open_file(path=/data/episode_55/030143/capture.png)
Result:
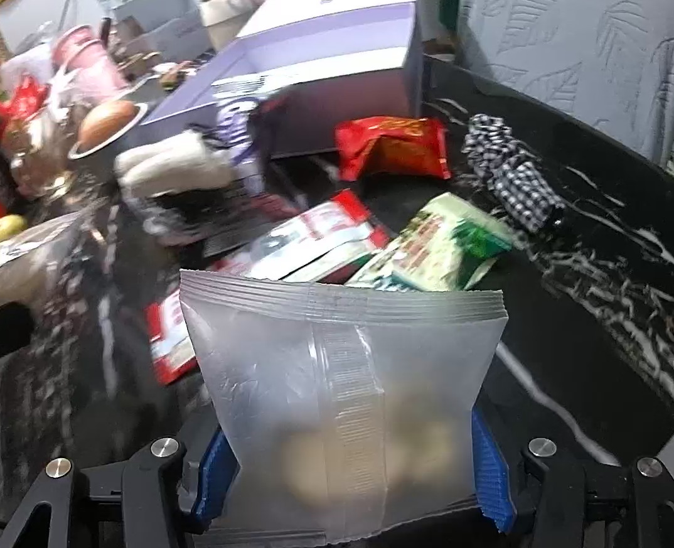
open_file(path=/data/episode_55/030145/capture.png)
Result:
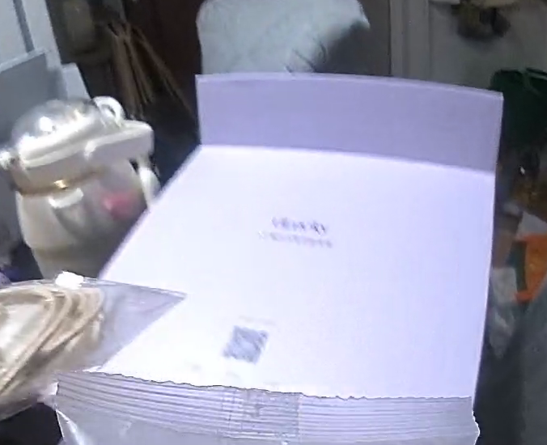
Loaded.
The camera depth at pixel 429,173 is 32.6 cm.
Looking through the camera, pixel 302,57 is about 35.1 cm away.
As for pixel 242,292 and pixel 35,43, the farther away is pixel 35,43.
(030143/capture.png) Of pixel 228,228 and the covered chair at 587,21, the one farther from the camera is the covered chair at 587,21.
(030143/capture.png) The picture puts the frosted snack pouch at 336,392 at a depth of 8.5 cm.
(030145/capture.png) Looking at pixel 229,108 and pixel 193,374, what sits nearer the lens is pixel 193,374.
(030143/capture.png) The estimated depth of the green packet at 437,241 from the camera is 17.5 cm.
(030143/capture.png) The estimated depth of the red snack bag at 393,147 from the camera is 21.6 cm.
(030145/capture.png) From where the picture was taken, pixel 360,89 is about 33.7 cm away.
